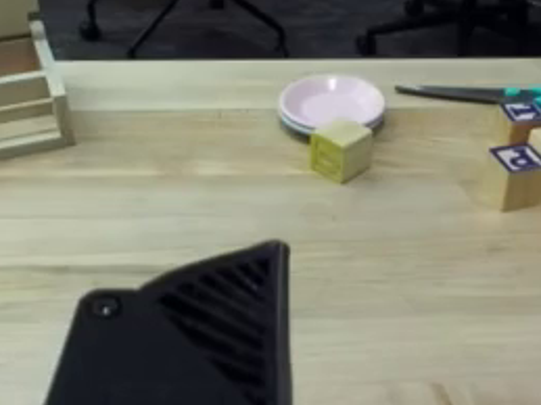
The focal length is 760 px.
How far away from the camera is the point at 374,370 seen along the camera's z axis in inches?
15.10

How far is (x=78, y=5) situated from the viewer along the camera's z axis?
3.25 metres

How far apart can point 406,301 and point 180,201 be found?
167 mm

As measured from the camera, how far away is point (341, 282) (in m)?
0.44

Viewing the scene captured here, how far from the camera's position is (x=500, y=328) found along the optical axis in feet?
1.33

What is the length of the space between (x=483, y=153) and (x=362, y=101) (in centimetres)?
10.1

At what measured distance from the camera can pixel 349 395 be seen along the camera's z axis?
0.37 metres

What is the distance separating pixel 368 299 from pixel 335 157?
12.1cm

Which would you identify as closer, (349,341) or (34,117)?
(349,341)

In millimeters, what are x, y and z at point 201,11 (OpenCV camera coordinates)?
(-290, -812, 3235)

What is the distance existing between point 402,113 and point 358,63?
0.296 feet

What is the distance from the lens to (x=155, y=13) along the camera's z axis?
318.1 cm

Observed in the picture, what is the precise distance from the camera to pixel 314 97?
23.62 inches

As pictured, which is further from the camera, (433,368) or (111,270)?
(111,270)

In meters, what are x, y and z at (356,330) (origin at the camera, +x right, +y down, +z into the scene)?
(0.046, 0.069, 0.405)

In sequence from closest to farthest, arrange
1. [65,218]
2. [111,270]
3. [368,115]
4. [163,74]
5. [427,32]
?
[111,270]
[65,218]
[368,115]
[163,74]
[427,32]

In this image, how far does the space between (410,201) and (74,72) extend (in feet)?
1.08

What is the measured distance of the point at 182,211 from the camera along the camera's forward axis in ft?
1.62

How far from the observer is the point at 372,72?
25.72 inches

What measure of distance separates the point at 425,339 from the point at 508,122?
0.658 ft

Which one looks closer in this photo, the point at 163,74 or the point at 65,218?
the point at 65,218

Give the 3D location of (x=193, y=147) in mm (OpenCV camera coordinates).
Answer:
(-56, -41, 559)

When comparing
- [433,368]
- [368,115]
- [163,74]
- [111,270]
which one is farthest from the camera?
[163,74]
